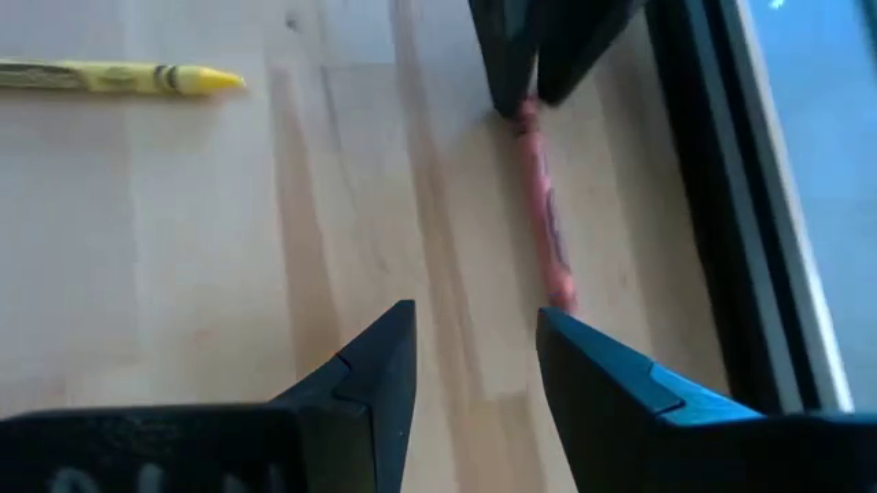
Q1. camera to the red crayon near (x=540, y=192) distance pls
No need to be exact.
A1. approx. 152 millimeters

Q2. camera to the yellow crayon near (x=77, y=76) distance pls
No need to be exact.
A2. approx. 136 millimeters

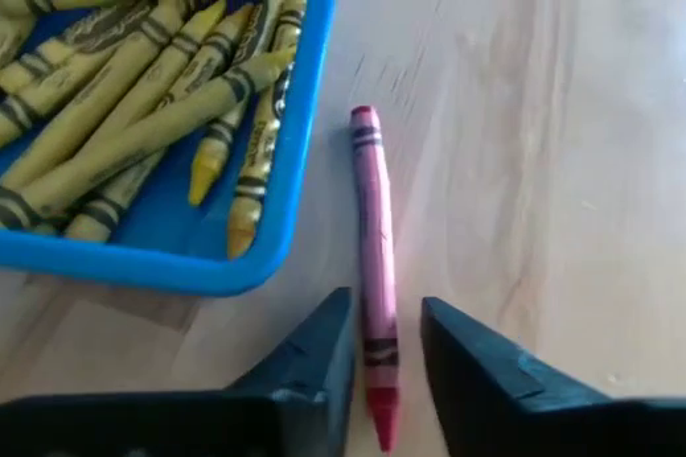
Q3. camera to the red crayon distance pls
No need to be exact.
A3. approx. 127 millimeters

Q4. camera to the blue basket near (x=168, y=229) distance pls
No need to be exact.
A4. approx. 109 millimeters

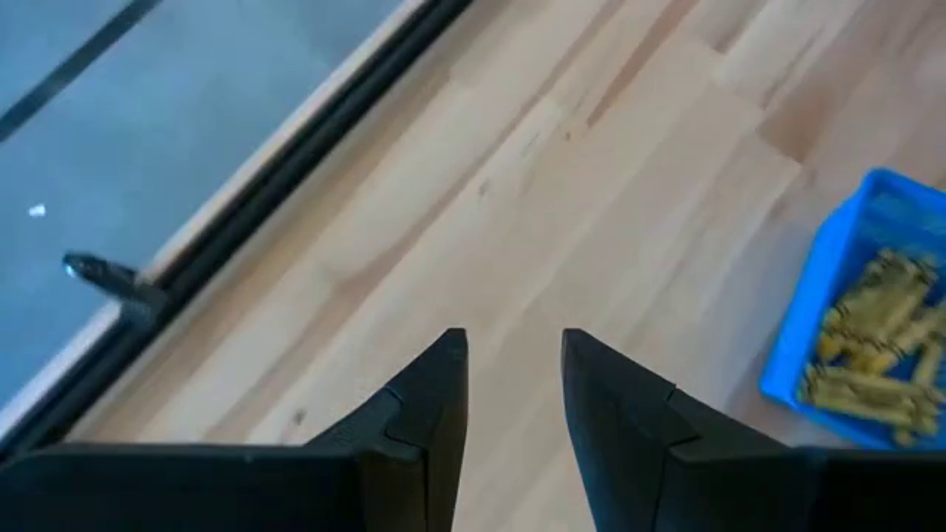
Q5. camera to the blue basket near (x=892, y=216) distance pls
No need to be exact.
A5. approx. 294 millimeters

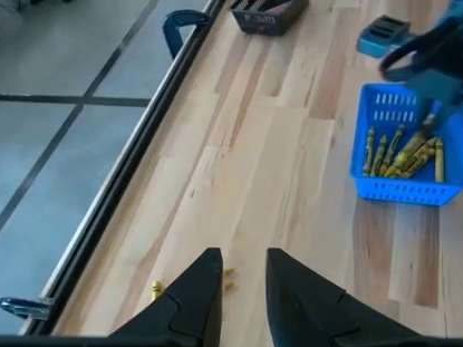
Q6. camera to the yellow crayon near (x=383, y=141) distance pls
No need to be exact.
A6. approx. 461 millimeters

